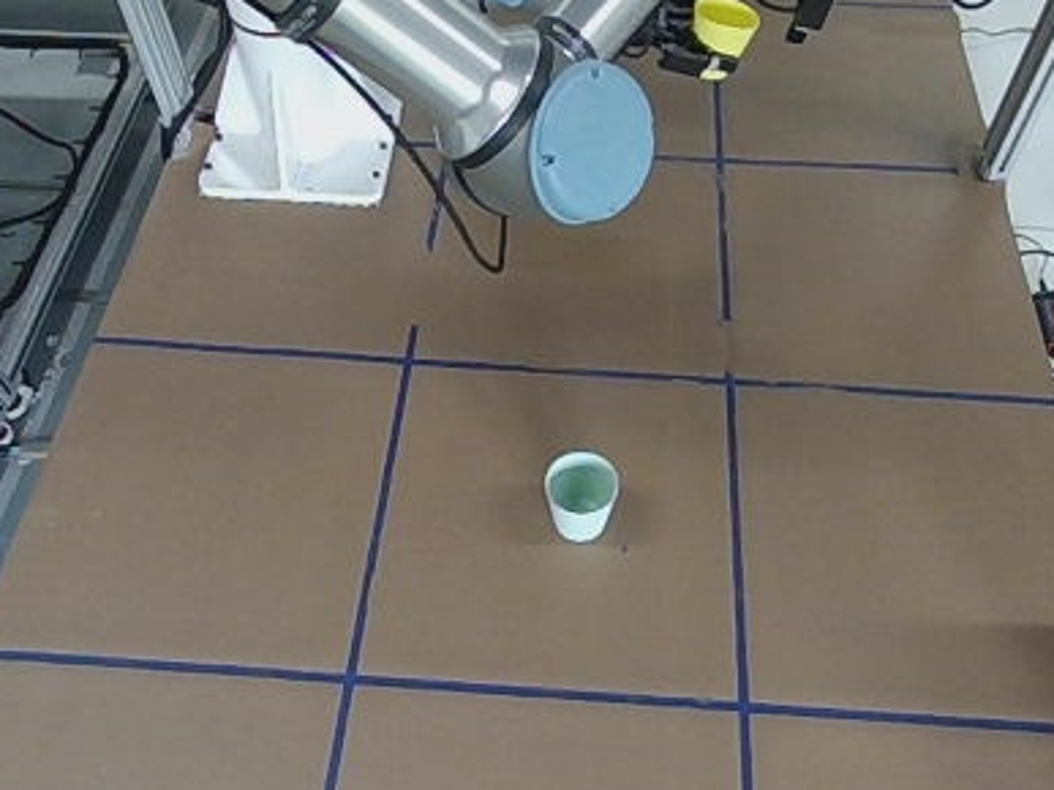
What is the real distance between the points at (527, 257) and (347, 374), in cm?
29.6
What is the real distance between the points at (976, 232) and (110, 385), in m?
1.158
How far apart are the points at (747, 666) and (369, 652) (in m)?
0.390
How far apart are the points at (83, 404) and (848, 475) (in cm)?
91.7
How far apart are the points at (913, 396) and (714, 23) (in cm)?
52.9
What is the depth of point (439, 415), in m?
1.211
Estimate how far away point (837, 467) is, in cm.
116.8
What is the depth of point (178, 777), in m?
0.970
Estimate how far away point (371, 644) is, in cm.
104.6
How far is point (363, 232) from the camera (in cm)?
137.9
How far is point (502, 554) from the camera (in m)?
1.098
